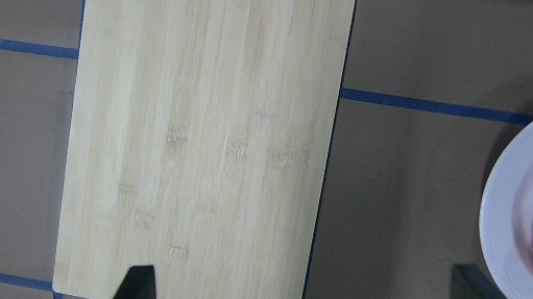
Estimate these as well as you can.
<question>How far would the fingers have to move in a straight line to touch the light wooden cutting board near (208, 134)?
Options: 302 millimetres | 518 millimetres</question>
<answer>302 millimetres</answer>
